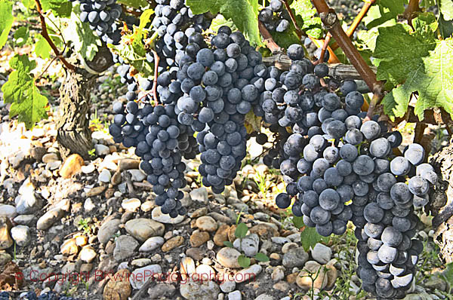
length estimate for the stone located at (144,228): 6.1 cm.
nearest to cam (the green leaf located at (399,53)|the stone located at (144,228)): The green leaf.
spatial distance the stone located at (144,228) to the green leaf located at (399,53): 51.2 cm.
